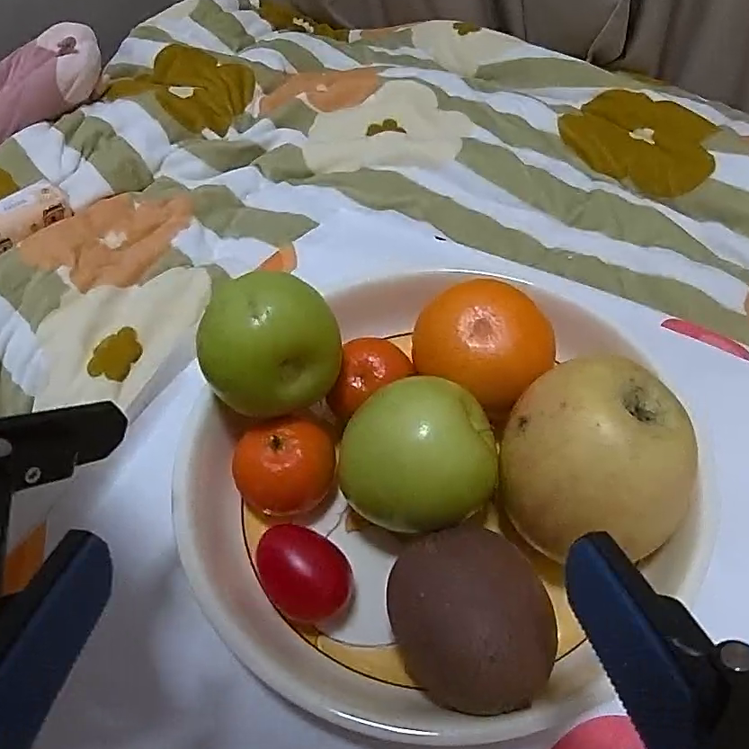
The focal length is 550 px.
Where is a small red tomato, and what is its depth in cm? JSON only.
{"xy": [303, 573], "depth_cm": 16.9}
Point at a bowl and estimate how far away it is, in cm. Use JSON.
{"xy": [343, 673], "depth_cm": 16.1}
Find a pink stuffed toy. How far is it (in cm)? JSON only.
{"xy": [53, 73], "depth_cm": 73.6}
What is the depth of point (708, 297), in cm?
48.9
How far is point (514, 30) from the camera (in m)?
0.970
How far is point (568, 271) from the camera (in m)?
0.569
